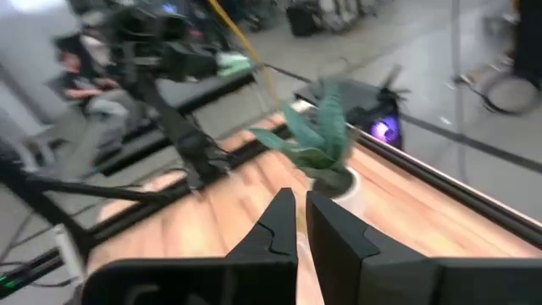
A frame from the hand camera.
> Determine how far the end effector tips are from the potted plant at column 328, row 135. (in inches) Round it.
14
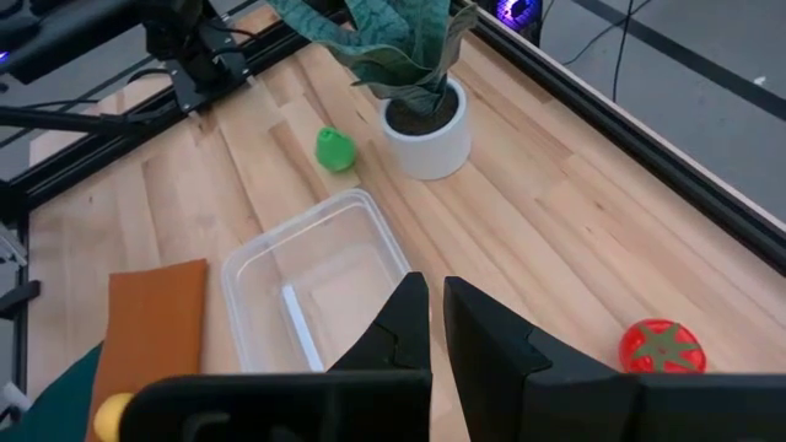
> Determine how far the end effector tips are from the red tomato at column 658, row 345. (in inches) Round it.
11
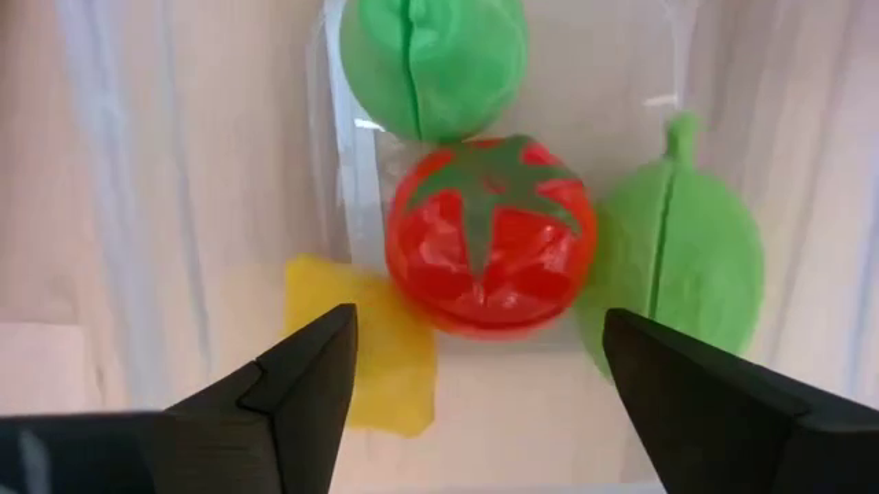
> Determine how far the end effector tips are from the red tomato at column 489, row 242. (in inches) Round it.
1
